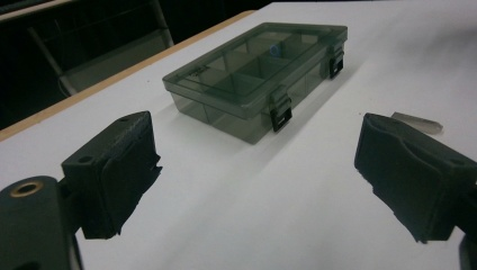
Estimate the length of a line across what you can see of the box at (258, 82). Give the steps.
Actual span ≈ 20.8 cm
Endpoints: (194, 117), (346, 35)
Apparent span = sqrt((346 - 194)^2 + (117 - 35)^2) = 173 px
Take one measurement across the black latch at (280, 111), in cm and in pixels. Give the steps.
Actual span ≈ 4.0 cm
Endpoints: (279, 87), (282, 127)
Apparent span = sqrt((282 - 279)^2 + (127 - 87)^2) = 40 px
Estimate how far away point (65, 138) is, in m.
0.309
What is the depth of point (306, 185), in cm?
18.9
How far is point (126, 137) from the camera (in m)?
0.079
